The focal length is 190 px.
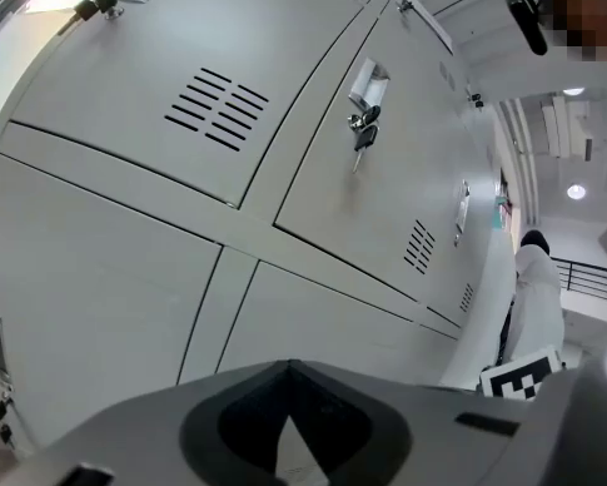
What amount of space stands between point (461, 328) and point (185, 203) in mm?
615

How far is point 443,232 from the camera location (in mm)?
285

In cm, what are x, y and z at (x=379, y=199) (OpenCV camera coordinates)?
(8.6, -5.0, 20.9)

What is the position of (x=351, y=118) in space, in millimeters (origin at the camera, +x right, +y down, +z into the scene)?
(51, -133, 186)

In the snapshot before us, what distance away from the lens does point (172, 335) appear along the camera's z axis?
11.7 centimetres

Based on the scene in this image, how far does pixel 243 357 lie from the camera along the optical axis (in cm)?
14.4

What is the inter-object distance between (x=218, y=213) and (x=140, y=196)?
2.33 inches

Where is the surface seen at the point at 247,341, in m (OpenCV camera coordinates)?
(-0.049, 0.086, 0.146)

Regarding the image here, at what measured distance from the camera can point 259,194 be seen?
5.83 inches

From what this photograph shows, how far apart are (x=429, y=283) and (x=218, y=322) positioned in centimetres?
30.9

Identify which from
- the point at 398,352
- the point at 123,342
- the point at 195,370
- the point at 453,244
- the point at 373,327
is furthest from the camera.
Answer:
the point at 453,244

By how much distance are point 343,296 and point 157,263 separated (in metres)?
0.173

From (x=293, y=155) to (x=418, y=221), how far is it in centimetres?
19.4

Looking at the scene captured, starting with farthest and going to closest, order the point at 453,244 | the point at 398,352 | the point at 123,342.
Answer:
the point at 453,244, the point at 398,352, the point at 123,342

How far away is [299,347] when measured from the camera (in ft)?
0.559

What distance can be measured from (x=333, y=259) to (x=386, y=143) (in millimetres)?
156

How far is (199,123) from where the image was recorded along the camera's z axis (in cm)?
12.4

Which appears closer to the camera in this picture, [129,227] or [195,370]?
[129,227]

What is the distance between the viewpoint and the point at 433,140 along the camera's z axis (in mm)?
265

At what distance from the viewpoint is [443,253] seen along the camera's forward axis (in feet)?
0.952

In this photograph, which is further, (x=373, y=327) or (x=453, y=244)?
(x=453, y=244)

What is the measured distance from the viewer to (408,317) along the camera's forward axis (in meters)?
0.253

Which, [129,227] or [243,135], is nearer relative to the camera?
[129,227]
